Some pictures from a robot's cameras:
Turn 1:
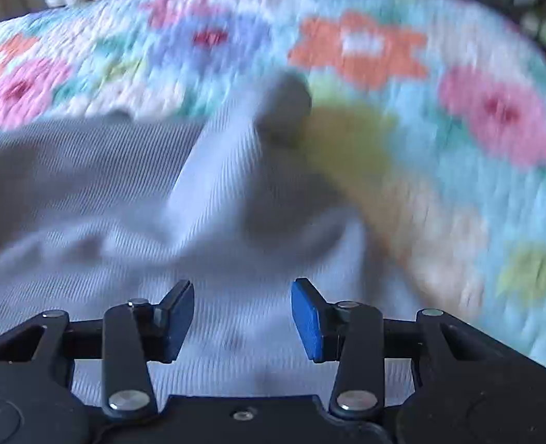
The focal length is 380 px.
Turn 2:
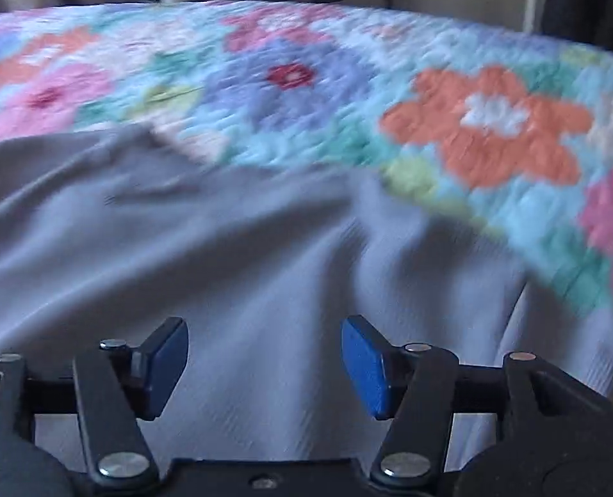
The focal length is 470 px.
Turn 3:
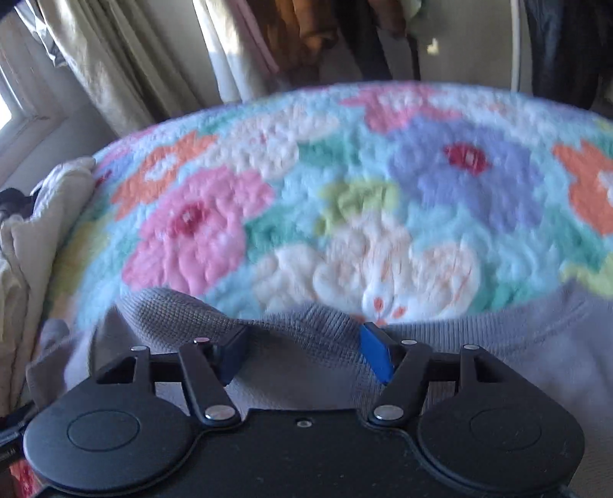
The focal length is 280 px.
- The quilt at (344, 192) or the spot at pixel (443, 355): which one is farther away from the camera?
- the quilt at (344, 192)
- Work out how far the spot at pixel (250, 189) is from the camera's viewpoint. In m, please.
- approximately 0.253 metres
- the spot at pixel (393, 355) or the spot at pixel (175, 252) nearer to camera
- the spot at pixel (393, 355)
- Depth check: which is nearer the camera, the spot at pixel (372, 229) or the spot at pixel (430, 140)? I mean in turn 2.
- the spot at pixel (372, 229)
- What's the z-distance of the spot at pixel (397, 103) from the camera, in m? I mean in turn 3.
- approximately 0.294 metres
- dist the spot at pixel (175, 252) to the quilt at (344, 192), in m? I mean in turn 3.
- approximately 0.151 metres
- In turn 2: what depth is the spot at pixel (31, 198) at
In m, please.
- approximately 0.297 metres
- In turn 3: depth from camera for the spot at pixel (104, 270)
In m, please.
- approximately 0.256 metres
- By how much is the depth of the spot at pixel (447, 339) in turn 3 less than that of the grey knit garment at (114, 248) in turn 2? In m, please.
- 0.158 metres
